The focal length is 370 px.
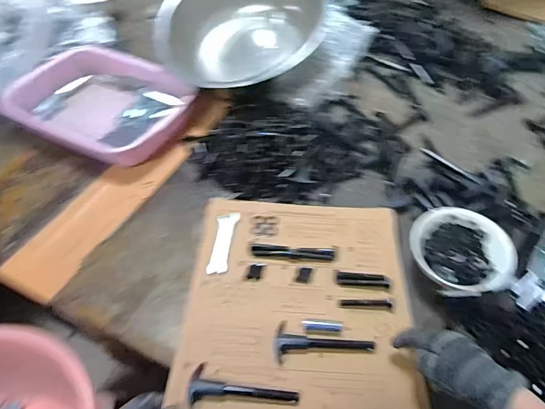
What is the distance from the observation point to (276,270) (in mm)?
537

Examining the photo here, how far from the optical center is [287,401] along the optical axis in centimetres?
41.7

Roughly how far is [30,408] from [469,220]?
2.637 ft

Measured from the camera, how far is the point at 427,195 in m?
0.626

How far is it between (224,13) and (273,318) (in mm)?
668

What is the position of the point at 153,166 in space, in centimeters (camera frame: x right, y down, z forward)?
(-21.7, -6.5, 71.2)

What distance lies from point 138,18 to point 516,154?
125.0cm

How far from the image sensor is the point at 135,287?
0.551 m

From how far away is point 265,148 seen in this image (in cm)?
66.0

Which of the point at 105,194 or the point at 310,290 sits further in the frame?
the point at 105,194

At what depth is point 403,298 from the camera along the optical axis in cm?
50.2

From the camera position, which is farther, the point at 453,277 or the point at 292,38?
the point at 292,38

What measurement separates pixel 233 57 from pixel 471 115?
541 millimetres

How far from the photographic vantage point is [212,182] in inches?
26.07

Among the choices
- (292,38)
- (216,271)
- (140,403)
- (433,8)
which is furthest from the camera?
(433,8)

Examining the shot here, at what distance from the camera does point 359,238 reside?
1.840 feet

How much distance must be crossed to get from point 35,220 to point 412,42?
0.895 meters

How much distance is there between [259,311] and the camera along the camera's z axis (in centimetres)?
49.7

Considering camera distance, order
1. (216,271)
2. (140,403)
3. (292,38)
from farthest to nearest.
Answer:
1. (292,38)
2. (216,271)
3. (140,403)

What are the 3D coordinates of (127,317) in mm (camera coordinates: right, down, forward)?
(-199, 158, 510)

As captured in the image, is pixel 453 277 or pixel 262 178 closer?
pixel 453 277

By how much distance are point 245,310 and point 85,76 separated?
0.666 meters

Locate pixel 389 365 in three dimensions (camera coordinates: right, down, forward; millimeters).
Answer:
(149, 206, 439)
